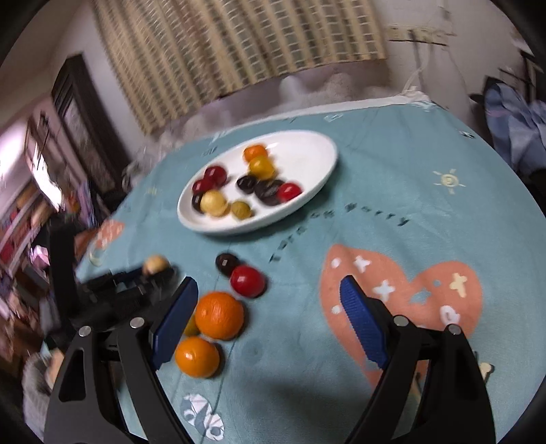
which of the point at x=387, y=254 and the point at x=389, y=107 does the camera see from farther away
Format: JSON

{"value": "point at x=389, y=107"}

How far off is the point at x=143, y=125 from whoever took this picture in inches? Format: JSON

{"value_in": 43.3}

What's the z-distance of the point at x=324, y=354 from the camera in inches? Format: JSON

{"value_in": 5.1}

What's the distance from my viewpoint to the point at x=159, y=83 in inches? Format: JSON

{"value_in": 35.4}

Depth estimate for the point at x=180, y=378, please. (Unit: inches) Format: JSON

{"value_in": 5.7}

